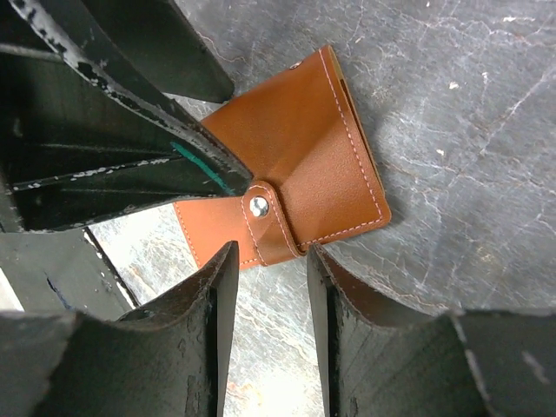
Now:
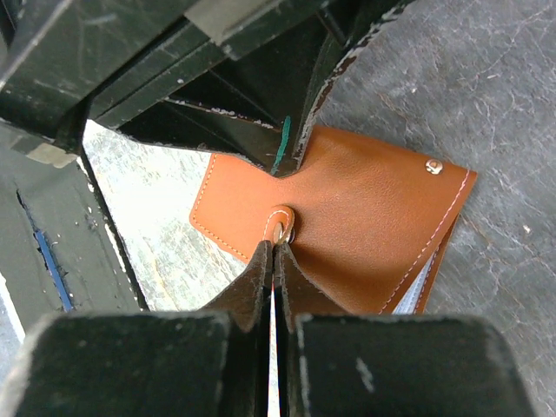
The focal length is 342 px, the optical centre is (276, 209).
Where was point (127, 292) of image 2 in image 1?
hidden
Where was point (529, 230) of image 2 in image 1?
[443, 152]
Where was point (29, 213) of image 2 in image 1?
[60, 294]
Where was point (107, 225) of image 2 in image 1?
[118, 283]
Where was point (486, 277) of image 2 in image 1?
[426, 209]
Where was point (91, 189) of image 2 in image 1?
[100, 256]
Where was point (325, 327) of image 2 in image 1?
on the gripper
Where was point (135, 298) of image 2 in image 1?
hidden
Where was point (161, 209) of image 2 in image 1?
[153, 253]
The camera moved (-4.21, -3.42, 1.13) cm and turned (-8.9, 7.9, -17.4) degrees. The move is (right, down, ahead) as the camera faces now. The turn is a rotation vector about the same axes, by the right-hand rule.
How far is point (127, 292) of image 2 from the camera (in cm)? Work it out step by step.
In image 1: hidden, so can't triangulate
Depth by eye ≈ 21.2 cm
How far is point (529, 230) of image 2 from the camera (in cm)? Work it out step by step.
In image 1: (443, 152)
Lens distortion: small
Without the rotation = (443, 152) rotated by (8.9, -7.9, 17.4) degrees = (409, 146)
Disparity in x = 409 - 529 = -120 px
Pixels from centre = 409 - 276 = 133 px
Depth = (focal length × move right - pixels from centre × move ahead) / disparity = (342 × (-4.21) - 133 × 1.13) / (-120) = (-1439.82 - 150.29) / (-120) = -1590.11 / (-120) = 13.3 cm
